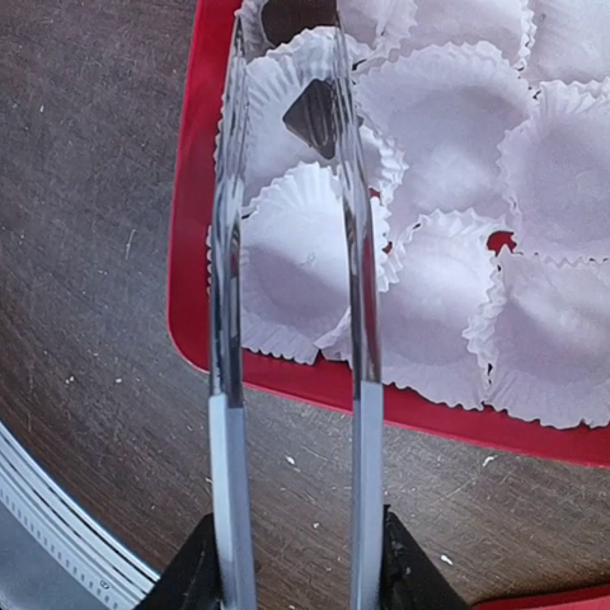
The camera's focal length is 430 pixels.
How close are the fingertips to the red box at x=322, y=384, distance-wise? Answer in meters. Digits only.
0.071
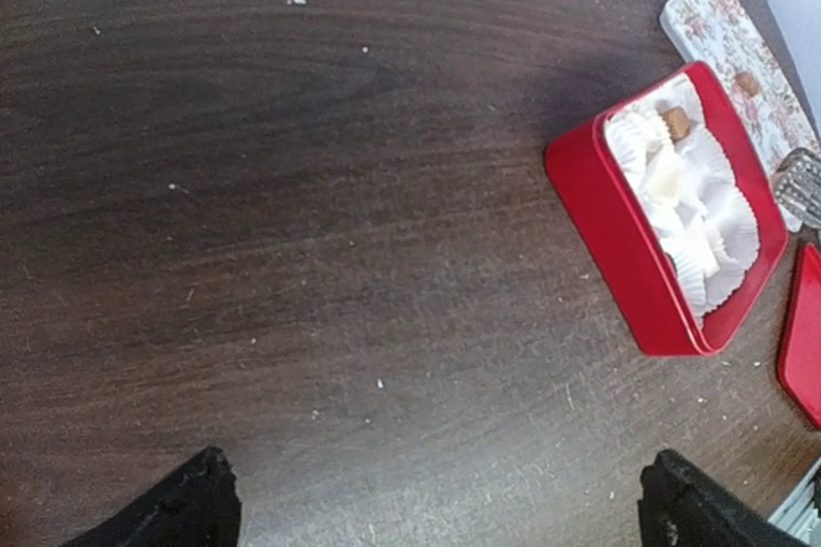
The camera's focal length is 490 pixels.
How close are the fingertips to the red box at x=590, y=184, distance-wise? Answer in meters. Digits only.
0.246
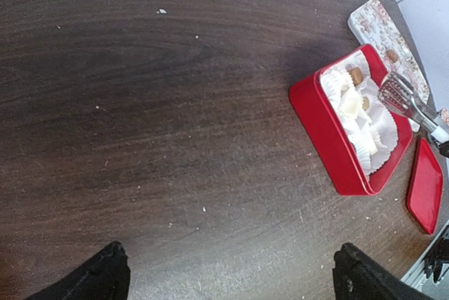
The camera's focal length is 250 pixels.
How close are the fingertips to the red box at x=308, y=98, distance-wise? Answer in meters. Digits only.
0.247
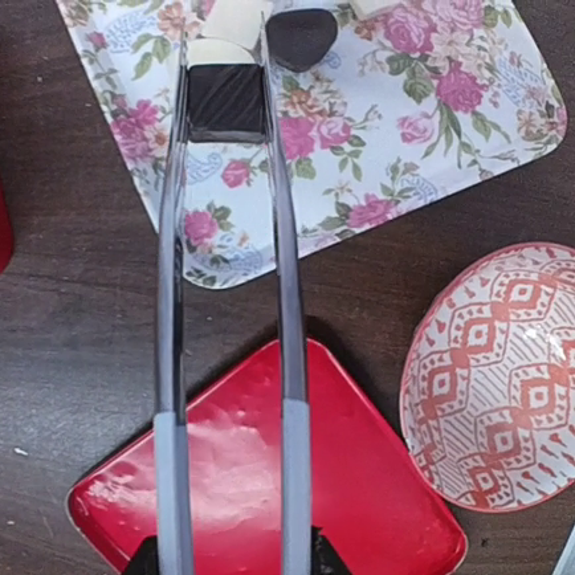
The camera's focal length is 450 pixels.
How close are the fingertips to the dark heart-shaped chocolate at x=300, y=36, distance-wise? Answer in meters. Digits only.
0.199
